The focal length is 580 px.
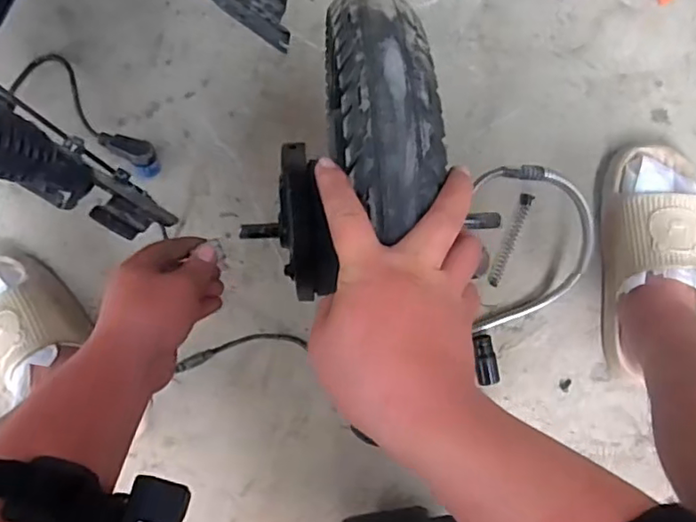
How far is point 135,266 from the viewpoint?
46.2 centimetres

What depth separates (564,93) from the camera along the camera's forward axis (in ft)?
2.202

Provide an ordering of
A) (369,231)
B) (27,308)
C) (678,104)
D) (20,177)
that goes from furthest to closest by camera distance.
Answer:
1. (27,308)
2. (678,104)
3. (20,177)
4. (369,231)

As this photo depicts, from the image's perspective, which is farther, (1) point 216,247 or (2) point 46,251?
(2) point 46,251

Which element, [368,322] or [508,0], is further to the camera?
[508,0]

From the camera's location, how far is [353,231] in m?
0.325

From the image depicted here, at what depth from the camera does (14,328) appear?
72.9 centimetres

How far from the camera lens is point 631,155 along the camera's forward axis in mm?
643

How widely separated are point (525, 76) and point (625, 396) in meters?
0.412

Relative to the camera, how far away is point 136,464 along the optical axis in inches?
31.27

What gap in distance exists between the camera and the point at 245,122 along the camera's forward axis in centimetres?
73.1

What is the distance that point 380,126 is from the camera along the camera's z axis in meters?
0.345

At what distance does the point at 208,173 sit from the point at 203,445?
35.6 centimetres

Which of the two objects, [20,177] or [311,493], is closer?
[20,177]

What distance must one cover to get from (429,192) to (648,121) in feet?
1.490

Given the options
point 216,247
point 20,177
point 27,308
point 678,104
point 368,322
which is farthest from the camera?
point 27,308

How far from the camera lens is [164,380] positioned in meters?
0.425

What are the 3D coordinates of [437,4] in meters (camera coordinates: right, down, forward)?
(0.110, -0.307, 0.700)

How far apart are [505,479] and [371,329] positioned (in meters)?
0.095

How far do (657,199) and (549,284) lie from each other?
15.6cm

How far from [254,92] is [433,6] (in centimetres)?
24.0

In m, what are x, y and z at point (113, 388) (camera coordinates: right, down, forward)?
(-0.142, 0.079, 0.370)

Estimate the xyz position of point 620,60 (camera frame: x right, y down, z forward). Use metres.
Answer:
(0.320, -0.235, 0.660)
